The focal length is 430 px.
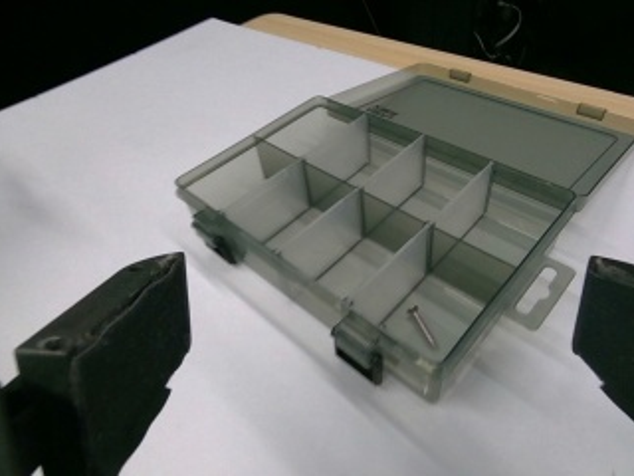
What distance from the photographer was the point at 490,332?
21.1 centimetres

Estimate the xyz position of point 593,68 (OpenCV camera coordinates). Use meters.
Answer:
(0.854, -0.524, 1.280)

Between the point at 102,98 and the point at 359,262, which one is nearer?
the point at 359,262

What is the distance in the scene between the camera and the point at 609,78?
1.252 meters

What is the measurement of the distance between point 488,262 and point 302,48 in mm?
369

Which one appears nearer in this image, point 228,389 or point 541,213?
point 228,389

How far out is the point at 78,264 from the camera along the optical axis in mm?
290

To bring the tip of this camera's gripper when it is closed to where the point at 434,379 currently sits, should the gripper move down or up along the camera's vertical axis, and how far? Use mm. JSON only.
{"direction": "down", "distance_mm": 50}

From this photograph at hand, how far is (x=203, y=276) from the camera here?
0.875 feet

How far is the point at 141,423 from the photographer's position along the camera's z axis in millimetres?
74

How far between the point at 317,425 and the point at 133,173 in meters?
0.258

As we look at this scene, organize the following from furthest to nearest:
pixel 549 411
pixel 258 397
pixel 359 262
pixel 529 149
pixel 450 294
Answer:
pixel 529 149 → pixel 359 262 → pixel 450 294 → pixel 258 397 → pixel 549 411

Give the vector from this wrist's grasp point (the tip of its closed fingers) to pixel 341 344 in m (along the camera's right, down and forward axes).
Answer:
(-0.003, 0.041, 0.082)

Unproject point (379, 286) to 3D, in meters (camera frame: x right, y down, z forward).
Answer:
(0.030, 0.023, 0.203)

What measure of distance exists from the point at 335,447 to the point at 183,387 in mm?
82

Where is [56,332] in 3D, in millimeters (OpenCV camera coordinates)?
(-37, 13, 62)

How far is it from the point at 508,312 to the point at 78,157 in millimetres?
370

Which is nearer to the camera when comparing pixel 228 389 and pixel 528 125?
pixel 228 389

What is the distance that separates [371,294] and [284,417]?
0.069 meters

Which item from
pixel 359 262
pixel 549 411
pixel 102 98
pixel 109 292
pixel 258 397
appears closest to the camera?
pixel 109 292

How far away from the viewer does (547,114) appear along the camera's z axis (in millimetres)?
324

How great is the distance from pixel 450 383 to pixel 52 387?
170 mm

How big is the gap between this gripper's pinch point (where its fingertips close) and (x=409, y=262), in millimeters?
109

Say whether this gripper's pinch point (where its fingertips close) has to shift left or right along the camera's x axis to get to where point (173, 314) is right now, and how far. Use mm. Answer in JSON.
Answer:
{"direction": "left", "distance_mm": 42}

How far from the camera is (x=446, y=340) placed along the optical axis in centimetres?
21.1

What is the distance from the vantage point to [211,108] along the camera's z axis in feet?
1.361

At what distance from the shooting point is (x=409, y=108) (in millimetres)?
354
